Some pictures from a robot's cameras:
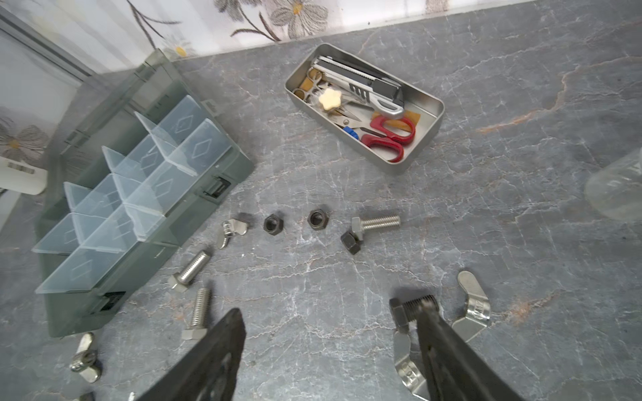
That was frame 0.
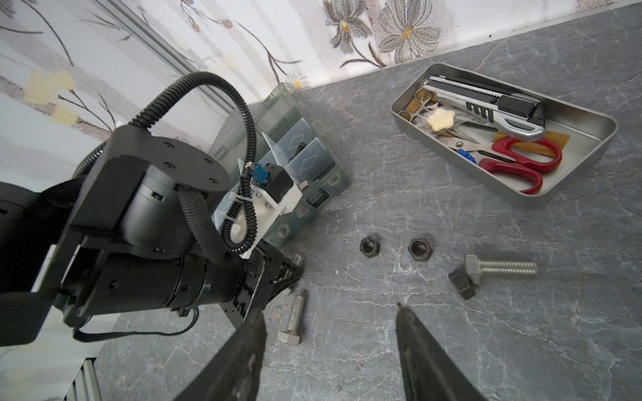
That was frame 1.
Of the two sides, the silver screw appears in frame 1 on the right.
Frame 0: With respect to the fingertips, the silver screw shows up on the left side of the frame.
